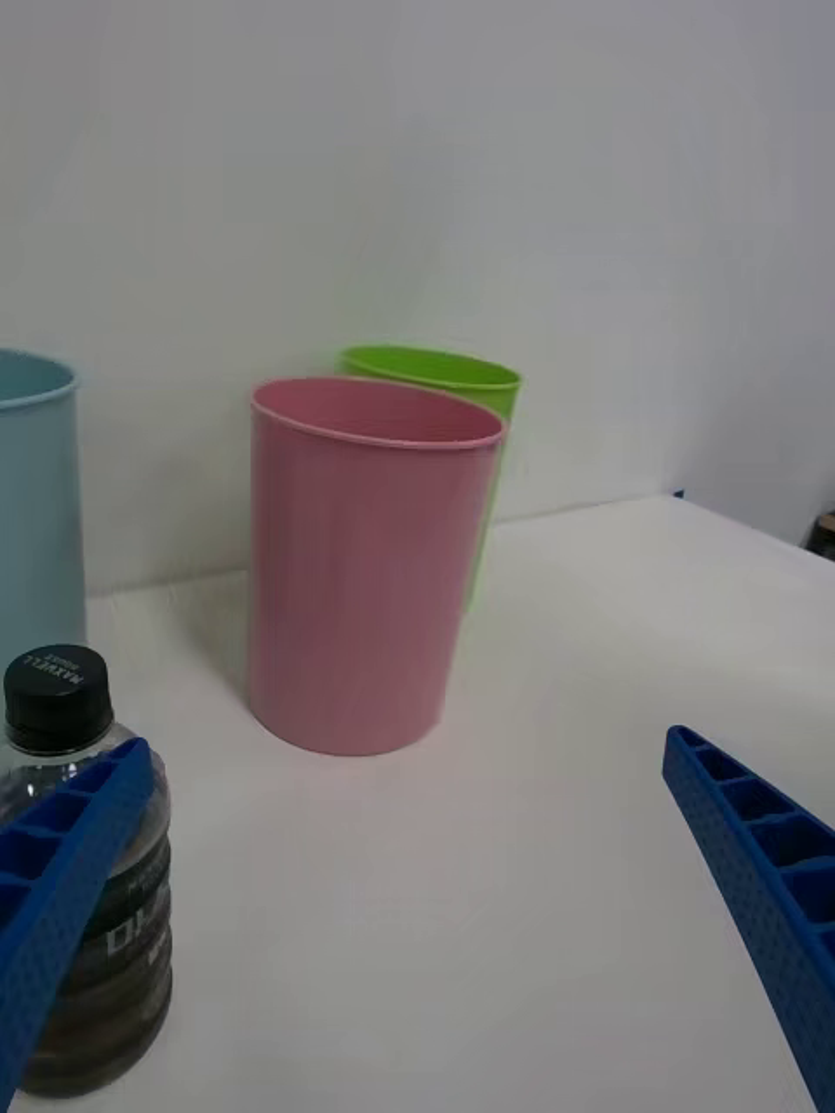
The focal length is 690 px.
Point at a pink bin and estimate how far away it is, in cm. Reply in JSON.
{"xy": [366, 527], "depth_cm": 38.4}
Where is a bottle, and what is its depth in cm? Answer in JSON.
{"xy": [117, 992], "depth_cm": 25.0}
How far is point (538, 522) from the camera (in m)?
0.904
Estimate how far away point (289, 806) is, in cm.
40.9
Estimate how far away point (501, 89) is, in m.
0.617
